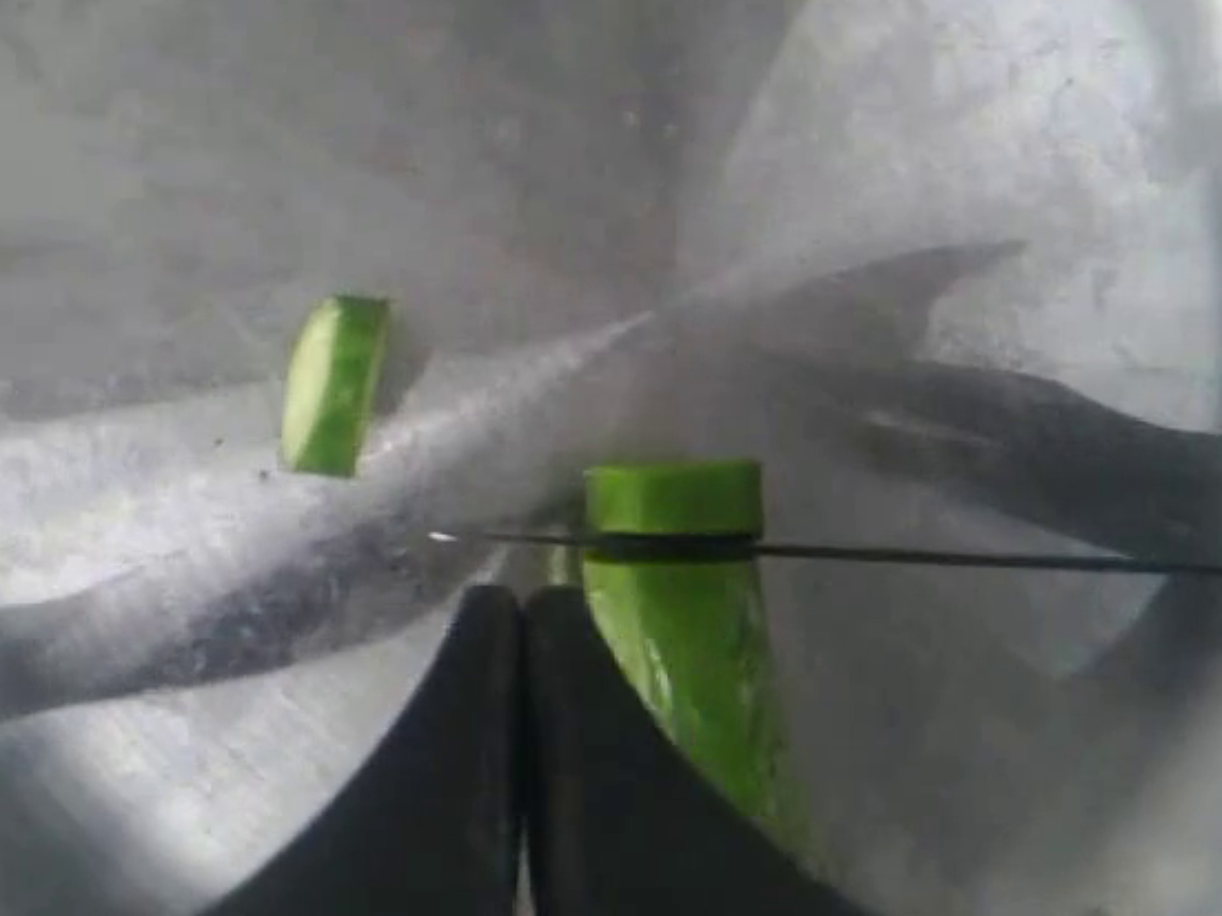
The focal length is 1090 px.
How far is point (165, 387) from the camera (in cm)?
15.1
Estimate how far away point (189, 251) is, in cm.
15.2
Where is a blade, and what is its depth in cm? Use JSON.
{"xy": [624, 546], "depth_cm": 14.6}
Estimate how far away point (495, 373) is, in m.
0.16
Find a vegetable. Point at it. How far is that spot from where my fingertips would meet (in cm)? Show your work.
Where the fingertips would meet: at (523, 668), depth ≈ 12.0 cm
Vegetable: at (338, 358), depth ≈ 14.2 cm
Forward = object depth - fingertip depth = 14.2 - 12.0 = 2.2 cm
Right of the fingertips ≈ -2.4 cm
Down from the fingertips ≈ -3.4 cm
Total distance = sqrt(forward^2 + right^2 + down^2) = sqrt(2.2^2 + (-2.4)^2 + (-3.4)^2) = 4.7 cm
